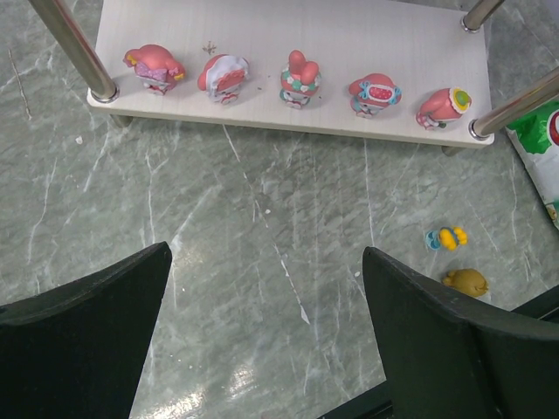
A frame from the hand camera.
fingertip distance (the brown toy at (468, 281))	36.8 cm
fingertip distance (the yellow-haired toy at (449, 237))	35.3 cm
